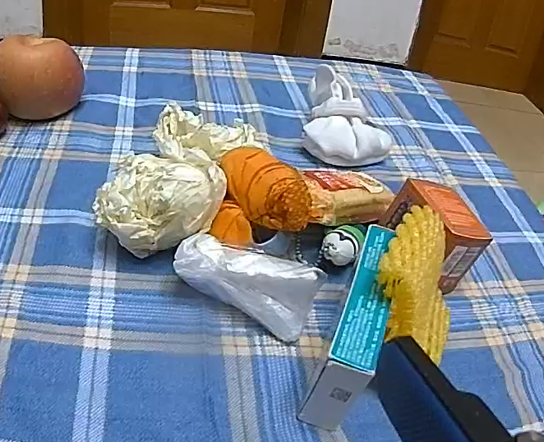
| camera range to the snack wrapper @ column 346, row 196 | 0.291 meters. |
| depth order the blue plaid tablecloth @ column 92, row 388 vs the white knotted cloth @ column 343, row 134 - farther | The white knotted cloth. |
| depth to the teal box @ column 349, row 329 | 0.197 meters. |
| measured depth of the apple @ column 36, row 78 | 0.322 meters. |
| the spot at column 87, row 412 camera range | 0.191 meters. |
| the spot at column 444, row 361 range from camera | 0.253 meters. |
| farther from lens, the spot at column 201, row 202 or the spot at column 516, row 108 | The spot at column 516, row 108. |
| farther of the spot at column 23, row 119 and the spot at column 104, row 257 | The spot at column 23, row 119. |
